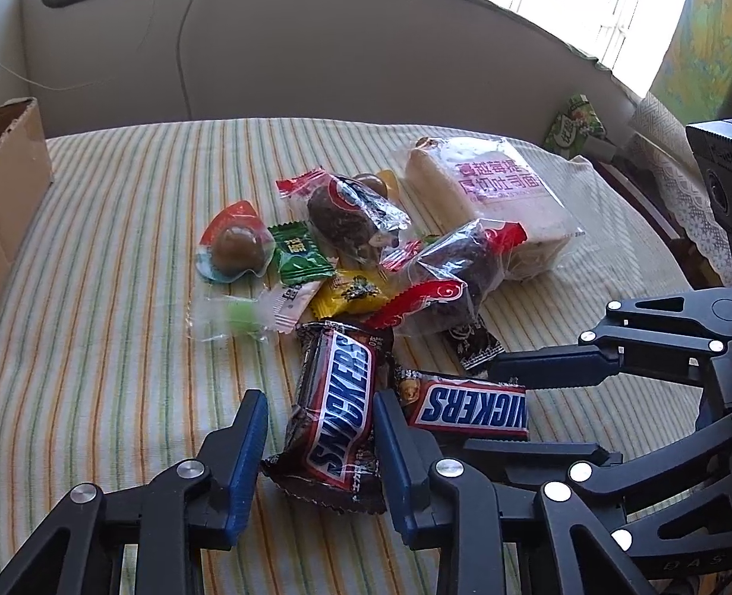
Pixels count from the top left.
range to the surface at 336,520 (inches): 4
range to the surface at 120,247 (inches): 6
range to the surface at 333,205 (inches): 7
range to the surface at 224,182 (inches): 8
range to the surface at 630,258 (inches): 12
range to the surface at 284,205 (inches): 8
